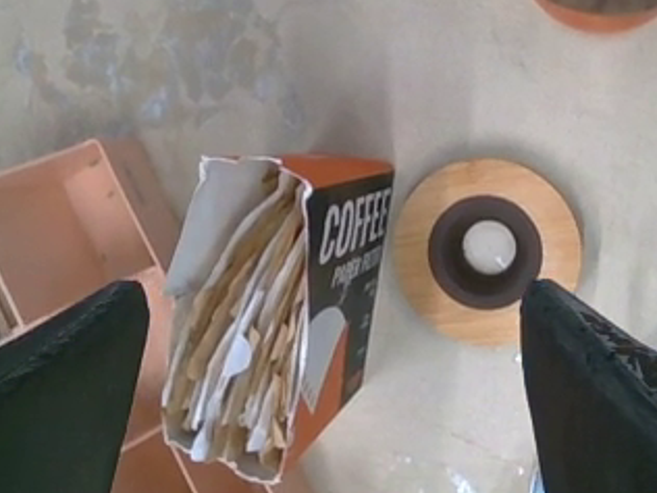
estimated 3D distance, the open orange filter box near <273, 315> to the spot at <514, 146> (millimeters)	170
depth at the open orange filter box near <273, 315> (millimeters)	363
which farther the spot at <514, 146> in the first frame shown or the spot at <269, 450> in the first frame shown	spot at <514, 146> in the first frame shown
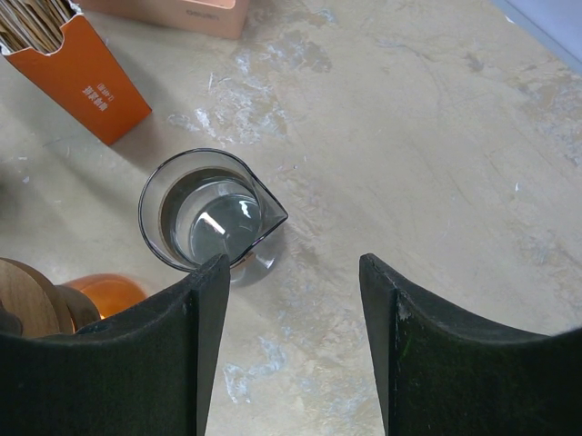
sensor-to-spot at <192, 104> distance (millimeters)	350
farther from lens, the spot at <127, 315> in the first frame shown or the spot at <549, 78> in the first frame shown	spot at <549, 78> in the first frame shown
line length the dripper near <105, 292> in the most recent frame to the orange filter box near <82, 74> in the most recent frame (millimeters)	162
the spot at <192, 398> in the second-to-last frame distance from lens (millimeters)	367
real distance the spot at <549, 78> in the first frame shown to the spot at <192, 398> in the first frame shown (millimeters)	246
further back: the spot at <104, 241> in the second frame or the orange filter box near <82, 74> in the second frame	spot at <104, 241> in the second frame
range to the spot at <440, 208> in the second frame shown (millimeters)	339
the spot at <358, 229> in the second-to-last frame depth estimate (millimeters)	406
